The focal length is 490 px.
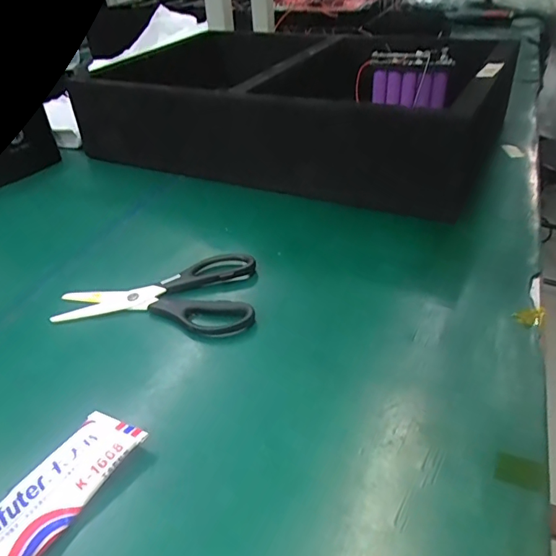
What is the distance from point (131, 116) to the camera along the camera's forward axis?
646mm

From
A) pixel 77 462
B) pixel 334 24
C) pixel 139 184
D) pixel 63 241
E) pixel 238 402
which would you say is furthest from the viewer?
pixel 334 24

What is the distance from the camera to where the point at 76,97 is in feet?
2.215

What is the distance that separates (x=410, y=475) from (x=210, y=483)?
4.88 inches

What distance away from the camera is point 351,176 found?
0.548 m

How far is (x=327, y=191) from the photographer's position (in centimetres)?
57.3

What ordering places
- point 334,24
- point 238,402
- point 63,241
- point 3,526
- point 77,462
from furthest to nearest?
point 334,24
point 63,241
point 238,402
point 77,462
point 3,526

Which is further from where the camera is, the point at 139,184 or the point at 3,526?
the point at 139,184

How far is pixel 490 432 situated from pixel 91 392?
288 millimetres

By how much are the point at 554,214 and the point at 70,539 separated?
5.979 ft

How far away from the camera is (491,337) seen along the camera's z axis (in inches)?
15.25

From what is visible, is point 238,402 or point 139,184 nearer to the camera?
point 238,402

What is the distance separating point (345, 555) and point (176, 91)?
20.94 inches

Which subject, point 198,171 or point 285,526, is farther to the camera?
point 198,171

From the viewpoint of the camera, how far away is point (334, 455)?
1.033 ft

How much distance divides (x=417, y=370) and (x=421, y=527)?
118 millimetres

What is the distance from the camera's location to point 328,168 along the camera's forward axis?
553 millimetres

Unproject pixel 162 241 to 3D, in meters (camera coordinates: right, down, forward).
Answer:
(-0.129, -0.040, 0.542)

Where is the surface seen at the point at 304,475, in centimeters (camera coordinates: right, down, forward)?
(1.7, 12.4, 30.5)

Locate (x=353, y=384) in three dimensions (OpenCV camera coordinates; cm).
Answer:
(5.5, 7.8, 35.8)

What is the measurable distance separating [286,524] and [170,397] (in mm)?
131

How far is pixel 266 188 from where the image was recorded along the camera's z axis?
2.027 ft

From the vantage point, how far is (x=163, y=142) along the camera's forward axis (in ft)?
2.136
